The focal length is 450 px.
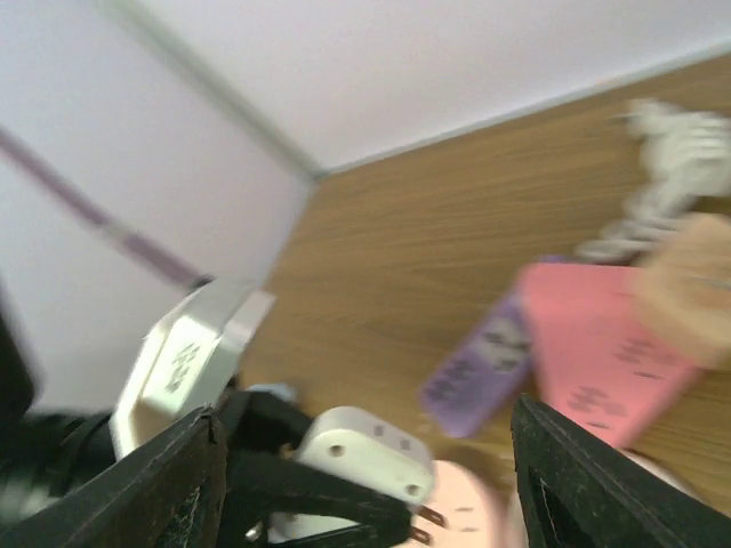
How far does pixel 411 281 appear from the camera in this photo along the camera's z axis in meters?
0.512

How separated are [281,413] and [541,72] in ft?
1.611

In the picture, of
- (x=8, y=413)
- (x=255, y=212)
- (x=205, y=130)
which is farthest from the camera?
(x=255, y=212)

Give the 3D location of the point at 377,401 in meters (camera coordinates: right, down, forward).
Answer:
(0.010, 0.126, 0.450)

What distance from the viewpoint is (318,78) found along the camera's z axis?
25.94 inches

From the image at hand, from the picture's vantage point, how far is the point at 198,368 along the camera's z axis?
0.140m

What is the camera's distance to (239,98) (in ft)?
2.533

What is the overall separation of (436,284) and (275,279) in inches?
14.05

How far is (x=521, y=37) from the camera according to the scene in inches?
18.96

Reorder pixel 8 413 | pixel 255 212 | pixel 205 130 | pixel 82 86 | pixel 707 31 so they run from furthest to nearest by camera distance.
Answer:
pixel 255 212
pixel 205 130
pixel 82 86
pixel 707 31
pixel 8 413

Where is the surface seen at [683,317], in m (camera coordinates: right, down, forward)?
(0.154, 0.021, 0.215)

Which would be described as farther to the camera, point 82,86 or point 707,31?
point 82,86

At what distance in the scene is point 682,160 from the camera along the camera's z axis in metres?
0.316

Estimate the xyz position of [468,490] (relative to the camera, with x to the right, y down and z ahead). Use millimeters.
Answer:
(70, 148, 307)

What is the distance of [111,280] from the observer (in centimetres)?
66.6

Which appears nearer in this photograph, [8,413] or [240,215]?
[8,413]

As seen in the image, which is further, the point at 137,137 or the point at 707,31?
the point at 137,137

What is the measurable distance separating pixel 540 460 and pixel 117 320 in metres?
0.717

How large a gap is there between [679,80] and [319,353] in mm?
470

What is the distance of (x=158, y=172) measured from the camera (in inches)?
27.99

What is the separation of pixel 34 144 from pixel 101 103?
11.0 centimetres

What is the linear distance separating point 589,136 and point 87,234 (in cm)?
66.7

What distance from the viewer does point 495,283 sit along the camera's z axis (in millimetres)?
428
